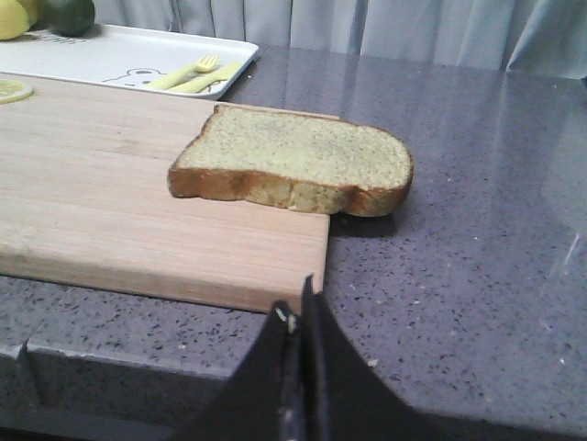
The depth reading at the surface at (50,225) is 22.6 centimetres.
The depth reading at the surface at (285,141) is 30.3 centimetres.
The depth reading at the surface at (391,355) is 19.5 centimetres.
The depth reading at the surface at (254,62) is 62.6 centimetres.
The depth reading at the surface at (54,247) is 21.2 centimetres.
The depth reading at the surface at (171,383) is 18.2 centimetres.
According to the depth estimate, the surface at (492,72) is 70.4 centimetres from the camera.
